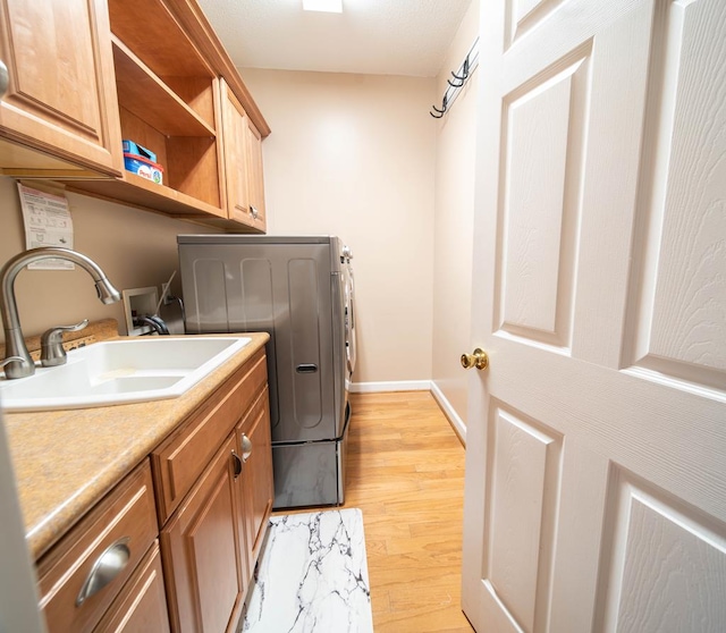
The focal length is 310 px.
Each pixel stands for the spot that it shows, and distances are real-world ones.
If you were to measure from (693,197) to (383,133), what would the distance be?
255 cm

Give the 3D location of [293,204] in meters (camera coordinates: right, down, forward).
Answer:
(-0.59, -0.94, 2.64)

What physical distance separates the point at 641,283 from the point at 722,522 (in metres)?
0.36

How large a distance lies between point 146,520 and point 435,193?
9.07 feet

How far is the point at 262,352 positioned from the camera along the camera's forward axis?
4.37ft

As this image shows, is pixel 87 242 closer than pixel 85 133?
No

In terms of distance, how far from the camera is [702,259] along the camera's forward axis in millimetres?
446

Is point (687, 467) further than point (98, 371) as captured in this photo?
No

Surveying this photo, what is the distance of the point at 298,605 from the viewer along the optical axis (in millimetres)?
1135

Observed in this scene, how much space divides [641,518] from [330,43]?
282cm

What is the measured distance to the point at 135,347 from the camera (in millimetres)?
1152

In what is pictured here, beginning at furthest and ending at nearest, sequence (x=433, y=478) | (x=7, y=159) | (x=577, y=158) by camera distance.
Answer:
(x=433, y=478), (x=7, y=159), (x=577, y=158)

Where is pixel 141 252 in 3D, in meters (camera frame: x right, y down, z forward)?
(-1.10, -0.32, 1.56)

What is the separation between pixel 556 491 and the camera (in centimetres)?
70

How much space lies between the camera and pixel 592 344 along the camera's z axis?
0.60 m

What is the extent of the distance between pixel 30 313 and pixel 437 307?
242 centimetres

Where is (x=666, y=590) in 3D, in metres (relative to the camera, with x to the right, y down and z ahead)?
(0.49, 0.44, 0.50)

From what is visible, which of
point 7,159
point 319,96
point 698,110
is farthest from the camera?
point 319,96

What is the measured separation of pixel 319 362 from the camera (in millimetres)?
1482

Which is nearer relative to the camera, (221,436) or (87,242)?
(221,436)

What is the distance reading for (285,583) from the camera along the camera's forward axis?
1.21 m

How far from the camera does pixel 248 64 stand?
2.39 metres

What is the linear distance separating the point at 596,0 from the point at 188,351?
1.43 m
